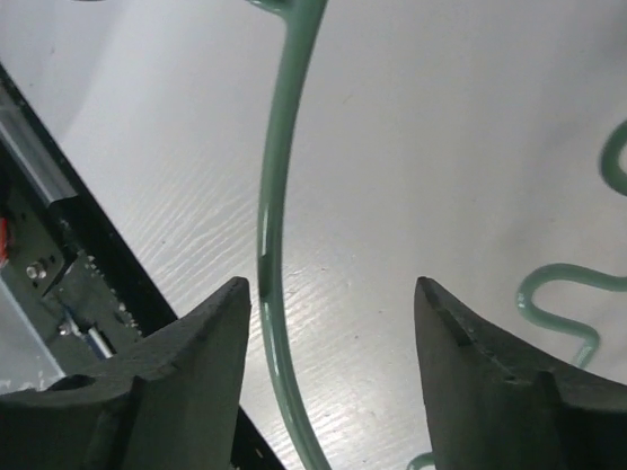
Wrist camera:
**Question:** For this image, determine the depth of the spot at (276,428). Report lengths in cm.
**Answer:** 31.4 cm

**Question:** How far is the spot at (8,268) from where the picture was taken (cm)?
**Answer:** 41.8 cm

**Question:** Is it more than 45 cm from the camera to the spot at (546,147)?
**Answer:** no

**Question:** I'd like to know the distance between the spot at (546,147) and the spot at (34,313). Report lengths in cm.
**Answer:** 41.1 cm

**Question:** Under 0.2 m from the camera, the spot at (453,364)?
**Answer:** yes

